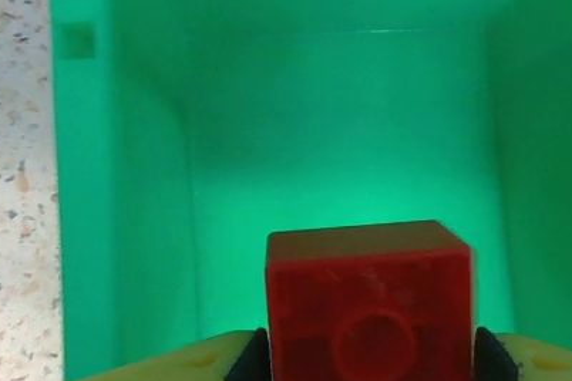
You point straight at the red lego at (x=369, y=300) after moving 0.001m left and 0.016m up.
To bring the jaws onto the green bin at (x=138, y=172) vertically in the wrist view, the gripper should travel 0.018m up.
The arm's lateral step to align the jaws with the green bin at (x=138, y=172) is 0.049m left.
The fingertips would come level with the green bin at (x=138, y=172) after a forward move of 0.031m.
